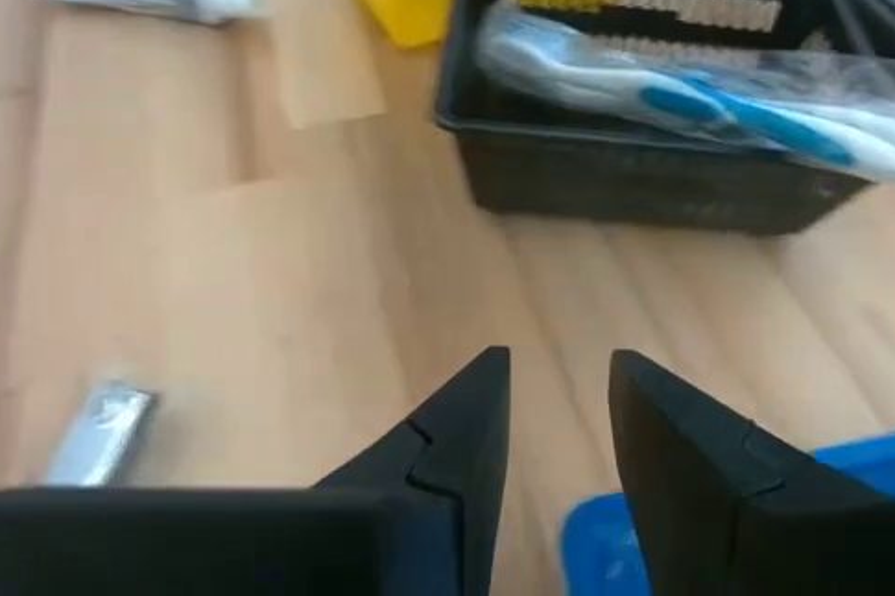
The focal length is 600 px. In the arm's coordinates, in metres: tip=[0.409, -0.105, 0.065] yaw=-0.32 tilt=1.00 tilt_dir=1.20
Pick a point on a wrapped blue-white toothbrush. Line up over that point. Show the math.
Wrapped blue-white toothbrush: pixel (724, 107)
Going straight down, the gripper lands at: (530, 493)
Gap right in the image ≈ 0.057 m
Gap up in the image ≈ 0.104 m
Image right, in the arm's axes = (cos(yaw), sin(yaw)) = (cos(-0.32), sin(-0.32)) = (0.949, -0.315)
Image up, in the arm's axes = (-sin(yaw), cos(yaw)) = (0.315, 0.949)
Move = gap right · image right + gap up · image up = 0.057 · (0.949, -0.315) + 0.104 · (0.315, 0.949) = (0.087, 0.081) m
New position = tip + move = (0.409, -0.105) + (0.087, 0.081) = (0.496, -0.024) m
Distance to move = √(0.087² + 0.081²) = 0.119 m
Lined up before moving (within 0.02 m)? 0.119 ≥ 0.02, so no
